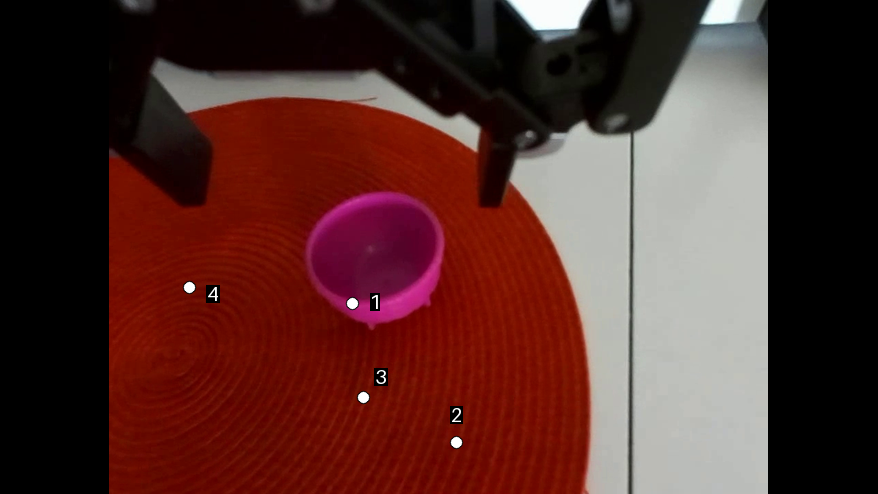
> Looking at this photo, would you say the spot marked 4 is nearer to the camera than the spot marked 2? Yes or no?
No.
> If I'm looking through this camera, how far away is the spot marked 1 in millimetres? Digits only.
209
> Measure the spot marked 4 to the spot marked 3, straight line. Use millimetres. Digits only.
111
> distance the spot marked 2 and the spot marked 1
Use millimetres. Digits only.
69
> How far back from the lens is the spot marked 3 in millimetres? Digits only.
209
